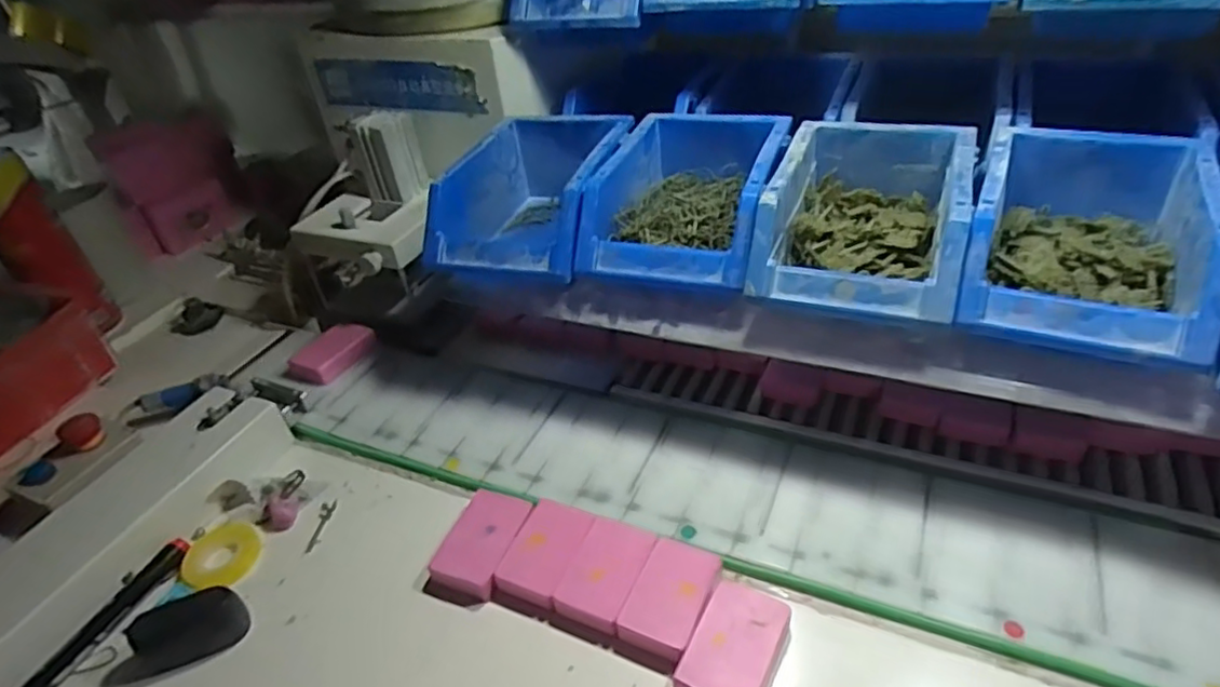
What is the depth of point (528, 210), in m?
0.524
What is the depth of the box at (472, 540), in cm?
46.4
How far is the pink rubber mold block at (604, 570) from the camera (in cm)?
43.2
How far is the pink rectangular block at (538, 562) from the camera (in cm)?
45.3
